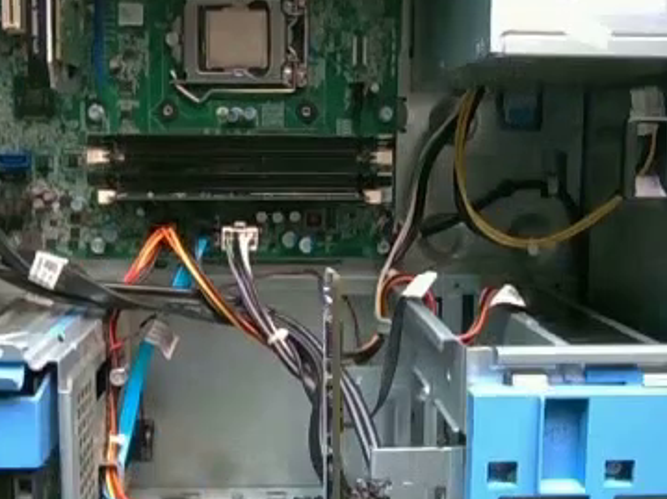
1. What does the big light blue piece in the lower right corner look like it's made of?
It looks like it's made of plastic.
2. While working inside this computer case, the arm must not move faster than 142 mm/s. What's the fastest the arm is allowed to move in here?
The arm may move at up to 142 mm/s.
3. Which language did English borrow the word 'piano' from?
English borrowed the word 'piano' from Italian.
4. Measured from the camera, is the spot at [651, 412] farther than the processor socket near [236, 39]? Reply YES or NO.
NO
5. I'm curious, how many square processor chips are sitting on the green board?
There is one processor chip on the board.
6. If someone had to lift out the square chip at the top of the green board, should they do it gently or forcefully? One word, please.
Gently
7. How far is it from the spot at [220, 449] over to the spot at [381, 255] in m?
0.152
